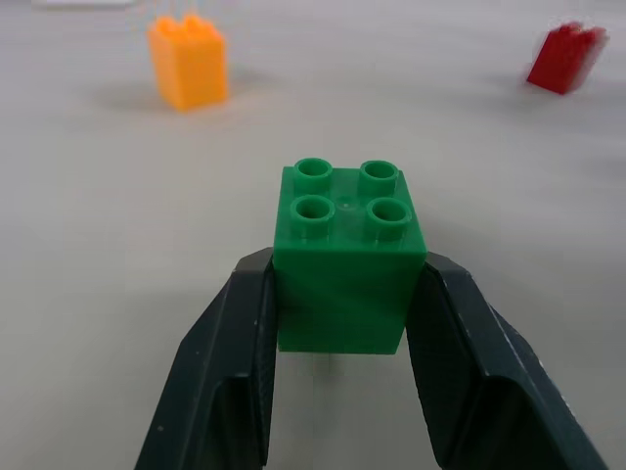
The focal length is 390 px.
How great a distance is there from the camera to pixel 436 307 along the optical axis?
7.3 centimetres

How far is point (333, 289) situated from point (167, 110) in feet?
0.526

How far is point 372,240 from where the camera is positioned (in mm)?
81

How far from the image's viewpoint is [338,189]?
93 millimetres

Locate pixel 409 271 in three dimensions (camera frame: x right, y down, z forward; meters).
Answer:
(0.020, 0.007, 0.082)

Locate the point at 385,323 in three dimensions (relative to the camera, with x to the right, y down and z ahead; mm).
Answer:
(17, 21, 91)

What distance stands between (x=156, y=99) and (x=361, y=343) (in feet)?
0.594

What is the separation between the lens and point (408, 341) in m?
0.090

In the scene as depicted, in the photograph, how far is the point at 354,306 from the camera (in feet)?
0.287

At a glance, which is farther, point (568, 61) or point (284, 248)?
point (568, 61)

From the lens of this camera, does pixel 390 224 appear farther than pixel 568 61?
No

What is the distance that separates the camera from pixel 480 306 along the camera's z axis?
2.64 inches

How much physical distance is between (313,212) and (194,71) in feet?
0.506

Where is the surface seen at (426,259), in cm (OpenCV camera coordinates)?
(2.4, 0.5, 8.3)

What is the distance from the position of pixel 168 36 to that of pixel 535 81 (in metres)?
0.247

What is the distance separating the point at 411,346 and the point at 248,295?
39 millimetres

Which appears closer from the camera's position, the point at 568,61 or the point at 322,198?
the point at 322,198

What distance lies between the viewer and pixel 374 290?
0.279 ft

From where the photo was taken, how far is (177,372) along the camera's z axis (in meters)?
0.061

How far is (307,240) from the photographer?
0.257 feet

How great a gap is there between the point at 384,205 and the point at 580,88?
27.8 centimetres
